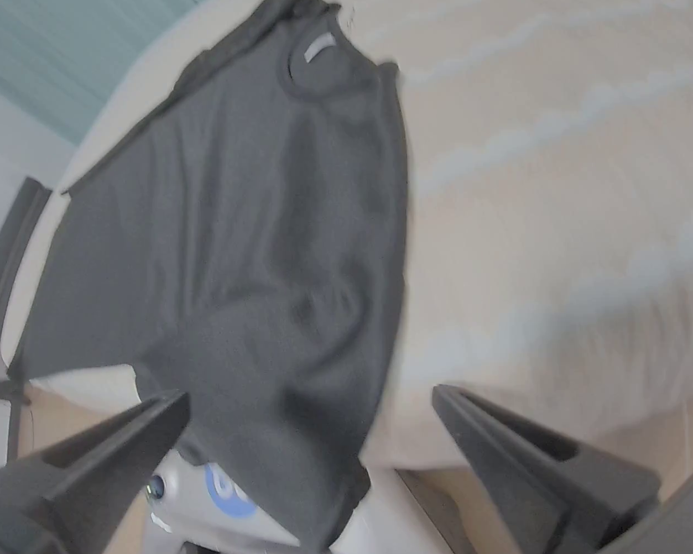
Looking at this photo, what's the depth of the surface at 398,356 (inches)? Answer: 4.5
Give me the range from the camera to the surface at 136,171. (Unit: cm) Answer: 27.5
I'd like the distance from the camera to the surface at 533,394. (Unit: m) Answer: 0.095
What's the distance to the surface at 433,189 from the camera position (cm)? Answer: 13.0
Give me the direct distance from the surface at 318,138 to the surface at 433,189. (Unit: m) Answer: 0.079
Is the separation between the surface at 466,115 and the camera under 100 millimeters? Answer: No.
